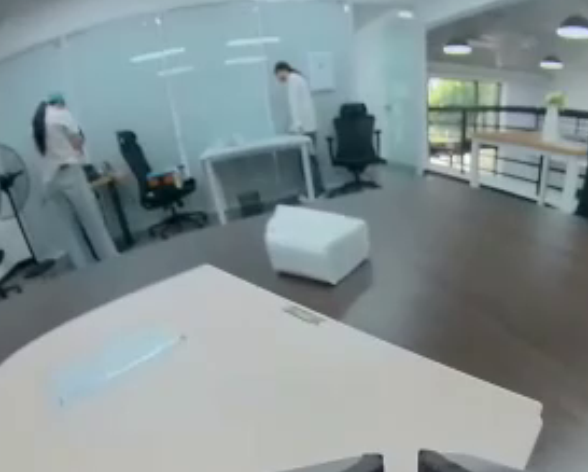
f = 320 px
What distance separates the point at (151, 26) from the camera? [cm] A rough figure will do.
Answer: About 349cm from the camera.
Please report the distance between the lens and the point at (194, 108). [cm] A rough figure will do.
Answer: I'd estimate 384cm.
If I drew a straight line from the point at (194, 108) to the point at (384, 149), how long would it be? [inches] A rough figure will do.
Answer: Around 120in.
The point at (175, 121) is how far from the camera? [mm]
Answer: Estimated at 3837mm.
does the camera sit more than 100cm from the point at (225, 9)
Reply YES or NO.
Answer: YES.
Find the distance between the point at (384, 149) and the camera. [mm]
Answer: Close to 5394mm.
